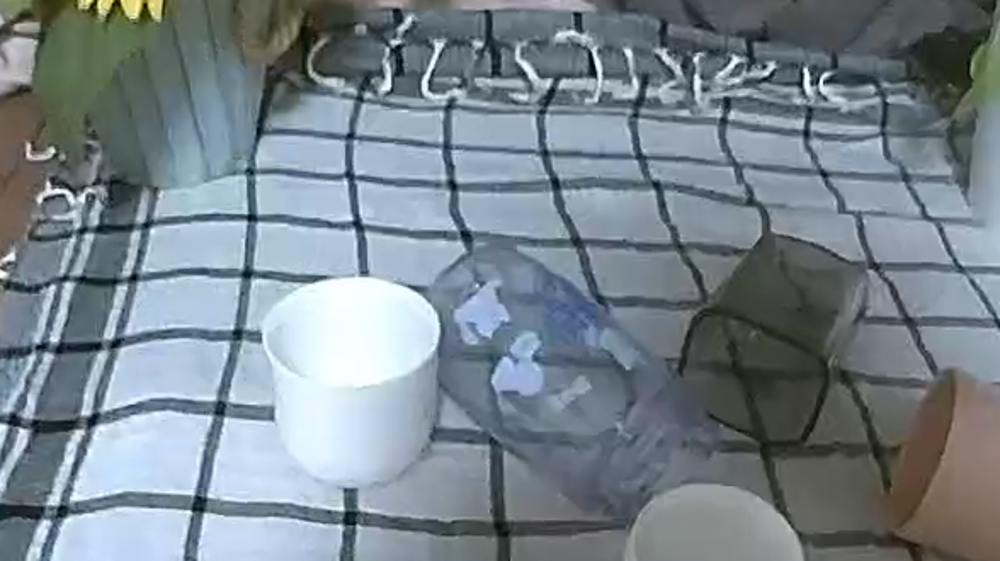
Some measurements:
### If a horizontal line swept down the image from its top edge, which would it touch first, the white cup or the sunflower vase?
the sunflower vase

### If this photo were mirrored horizontally, would the white cup appear to the right or left of the sunflower vase?
left

### If the white cup were stacked directly on top of the sunflower vase, which way would the white cup have to shift sideways in the image: left or right?
left

